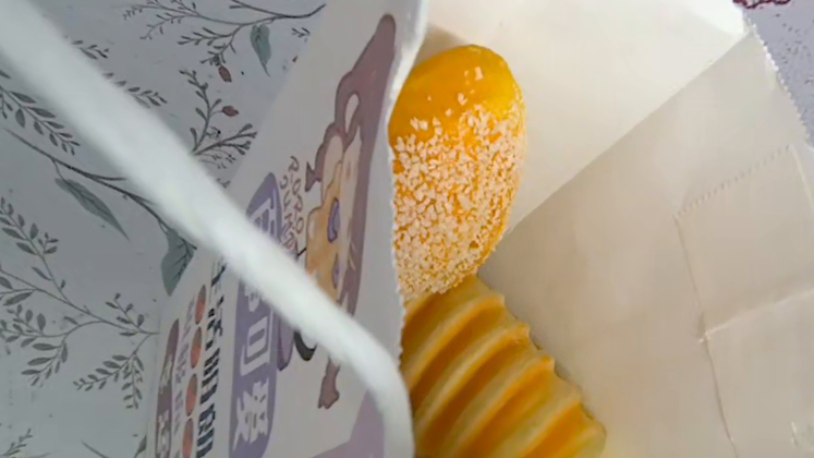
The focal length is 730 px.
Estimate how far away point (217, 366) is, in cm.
24.8
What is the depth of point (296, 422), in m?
0.187
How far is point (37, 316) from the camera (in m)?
0.335
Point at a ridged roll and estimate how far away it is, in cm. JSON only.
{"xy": [495, 418], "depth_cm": 26.4}
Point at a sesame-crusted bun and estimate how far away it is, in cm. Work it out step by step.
Pixel: (457, 178)
Edge pixels: (454, 47), (463, 282)
Apparent span = sqrt((463 - 454)**2 + (282 - 47)**2) = 235 px
Real span ~ 7.0 cm
Distance = focal length * real span / apparent span = 730 * 7.0 / 235 = 21.7 cm
